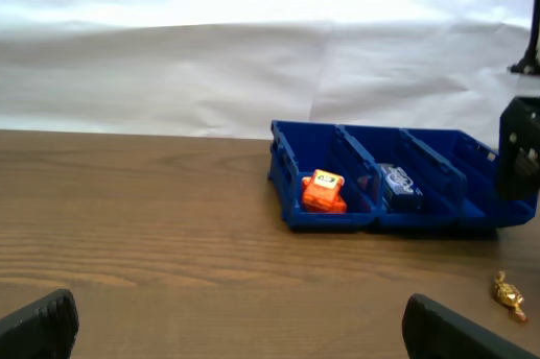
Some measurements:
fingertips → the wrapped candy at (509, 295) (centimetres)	35.6
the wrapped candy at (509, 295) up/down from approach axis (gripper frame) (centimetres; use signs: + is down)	16.2
